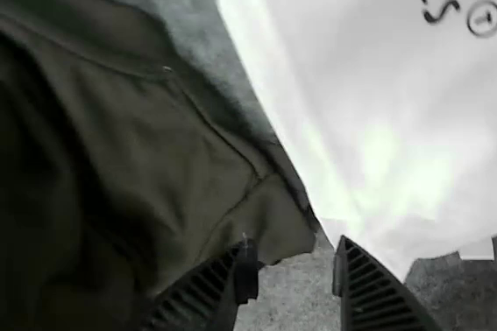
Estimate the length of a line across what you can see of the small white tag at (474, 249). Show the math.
Real span ≈ 1.5 cm
Opposite edges: (460, 249), (493, 249)
Apparent span = 493 - 460 = 33 px
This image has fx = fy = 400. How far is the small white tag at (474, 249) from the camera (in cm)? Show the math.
Depth = focal length × real span / apparent span = 400 × 1.5 / 33 = 18.2 cm
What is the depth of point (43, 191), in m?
0.15
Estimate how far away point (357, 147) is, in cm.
17.2
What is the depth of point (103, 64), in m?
0.15
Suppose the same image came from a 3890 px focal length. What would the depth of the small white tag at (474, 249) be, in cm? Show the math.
Depth = focal length × real span / apparent span = 3890 × 1.5 / 33 = 176.8 cm
